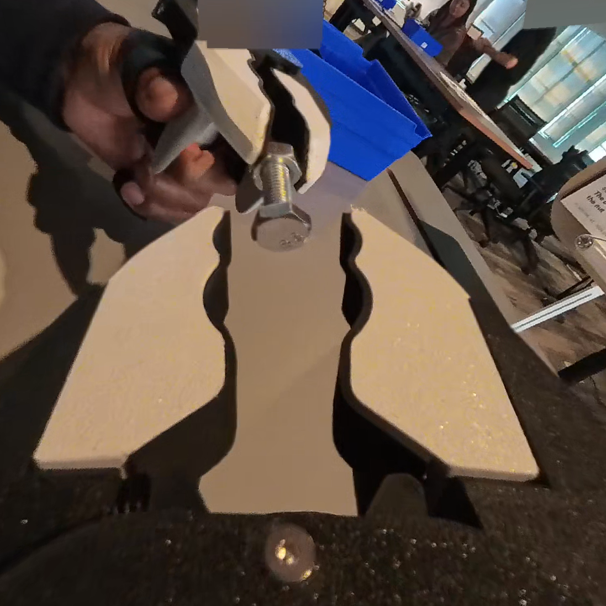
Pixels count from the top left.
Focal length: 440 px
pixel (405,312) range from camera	9.2 centimetres
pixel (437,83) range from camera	225.1 centimetres
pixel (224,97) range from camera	14.3 centimetres
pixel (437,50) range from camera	313.3 centimetres
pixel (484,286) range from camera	65.6 centimetres
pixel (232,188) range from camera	23.1 centimetres
